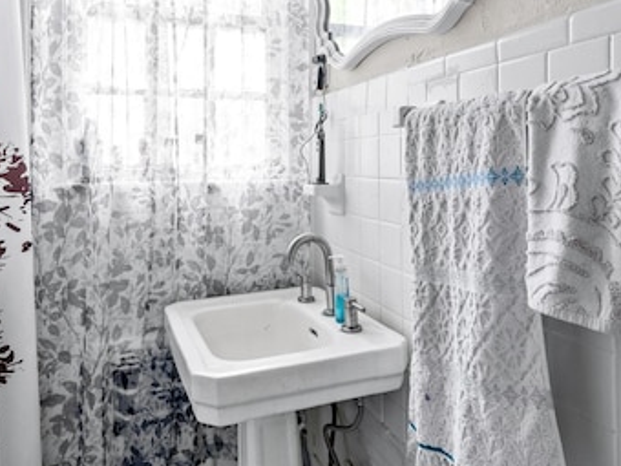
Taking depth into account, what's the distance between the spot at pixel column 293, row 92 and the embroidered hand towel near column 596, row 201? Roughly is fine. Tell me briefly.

Roughly 3 feet.

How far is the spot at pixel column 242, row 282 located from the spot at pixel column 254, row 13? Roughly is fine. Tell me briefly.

approx 2 feet

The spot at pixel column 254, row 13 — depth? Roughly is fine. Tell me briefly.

Maybe 4 feet.

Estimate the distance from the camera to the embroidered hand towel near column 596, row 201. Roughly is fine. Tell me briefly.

Depth: 2 feet.

